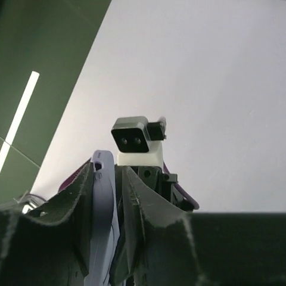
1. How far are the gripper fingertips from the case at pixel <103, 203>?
2.3 centimetres
